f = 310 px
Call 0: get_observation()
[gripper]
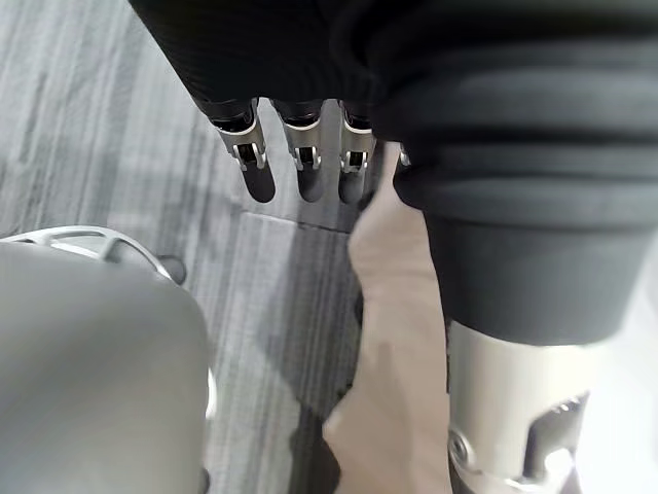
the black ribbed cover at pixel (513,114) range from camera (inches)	1.9
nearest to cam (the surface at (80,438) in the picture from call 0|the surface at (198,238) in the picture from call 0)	surface at (80,438) in the picture from call 0
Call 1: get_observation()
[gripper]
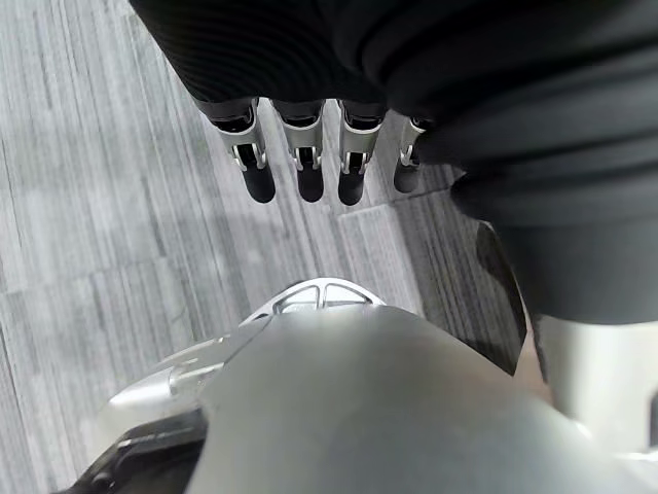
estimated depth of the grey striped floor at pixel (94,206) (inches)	20.0
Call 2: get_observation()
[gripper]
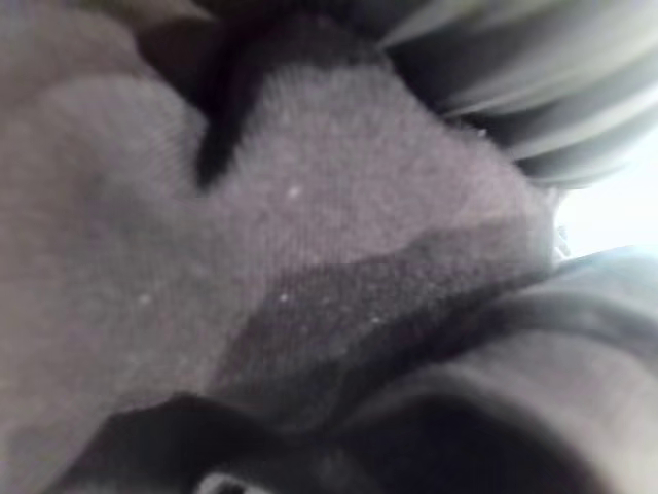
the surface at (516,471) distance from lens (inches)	1.8
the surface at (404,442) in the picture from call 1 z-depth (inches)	2.8
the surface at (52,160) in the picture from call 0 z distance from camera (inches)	17.5
